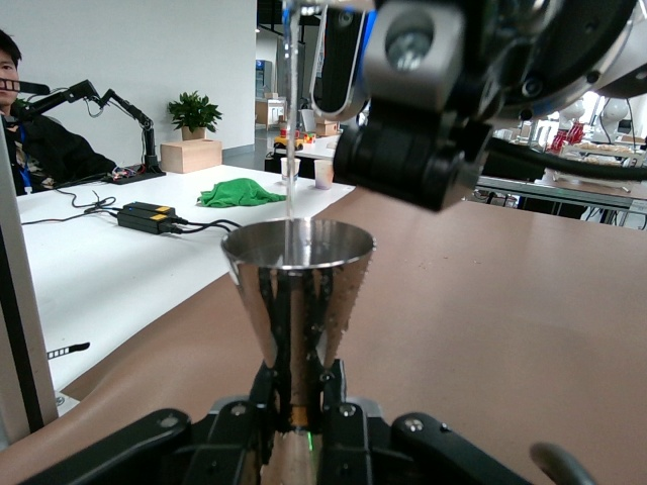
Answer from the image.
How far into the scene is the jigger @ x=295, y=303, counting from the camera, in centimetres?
10.7 cm
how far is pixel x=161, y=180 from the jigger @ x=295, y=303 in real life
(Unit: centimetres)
125.4 cm
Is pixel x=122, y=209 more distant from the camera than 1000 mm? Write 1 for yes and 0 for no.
0
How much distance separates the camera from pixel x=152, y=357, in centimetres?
42.6 cm
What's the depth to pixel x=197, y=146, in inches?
55.4 in
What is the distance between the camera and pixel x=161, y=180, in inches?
48.4 in
